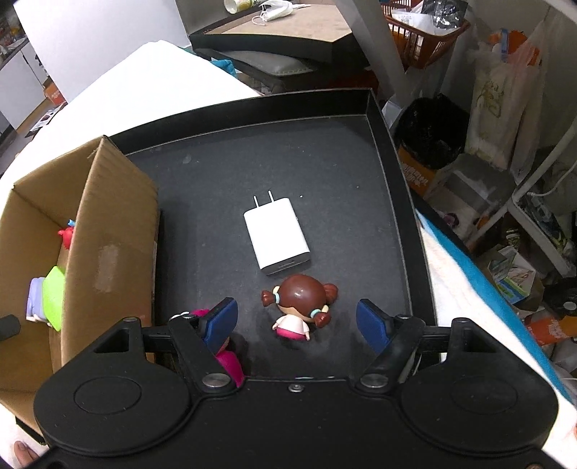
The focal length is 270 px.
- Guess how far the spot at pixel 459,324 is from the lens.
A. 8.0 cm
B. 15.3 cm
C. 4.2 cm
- A.
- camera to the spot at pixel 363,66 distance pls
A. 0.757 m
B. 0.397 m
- B.
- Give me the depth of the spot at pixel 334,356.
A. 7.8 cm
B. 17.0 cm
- B.
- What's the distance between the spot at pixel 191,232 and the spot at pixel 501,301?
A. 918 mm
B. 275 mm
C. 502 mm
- B.
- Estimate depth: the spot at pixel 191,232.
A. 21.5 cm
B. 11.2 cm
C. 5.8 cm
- A.
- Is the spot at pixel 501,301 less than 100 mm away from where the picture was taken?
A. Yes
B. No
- B.
